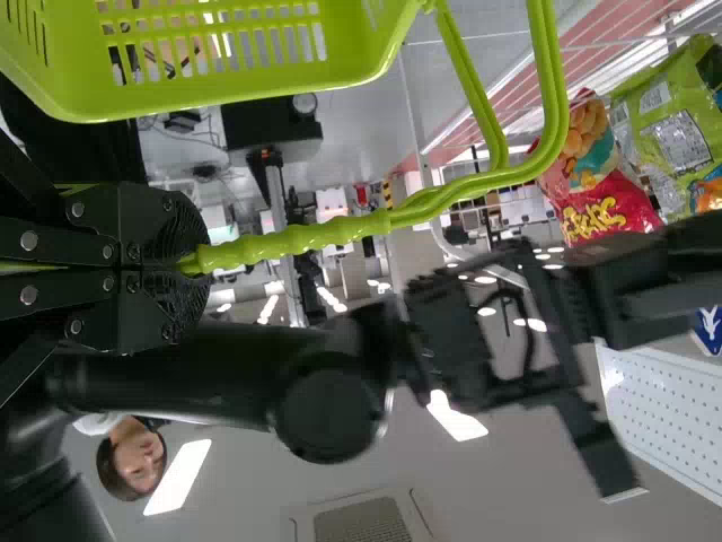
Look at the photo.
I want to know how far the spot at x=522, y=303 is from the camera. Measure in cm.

28.1 centimeters.

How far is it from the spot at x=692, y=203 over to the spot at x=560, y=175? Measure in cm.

18.2 centimeters.

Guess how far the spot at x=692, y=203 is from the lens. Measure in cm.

45.3 centimeters.

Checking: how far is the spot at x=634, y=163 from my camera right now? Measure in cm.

50.8 centimeters.

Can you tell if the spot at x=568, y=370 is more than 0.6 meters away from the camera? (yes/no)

No.

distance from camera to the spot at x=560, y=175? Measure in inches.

24.0 inches.

